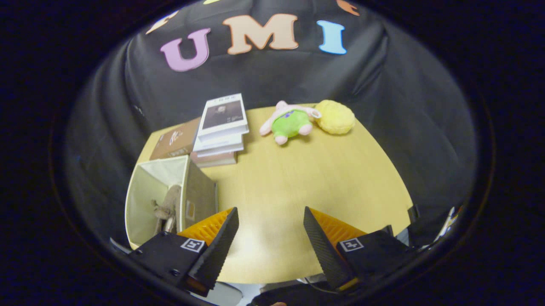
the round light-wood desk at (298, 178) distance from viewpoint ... 42 cm.
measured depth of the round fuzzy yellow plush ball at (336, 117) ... 49 cm.
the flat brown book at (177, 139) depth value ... 46 cm.
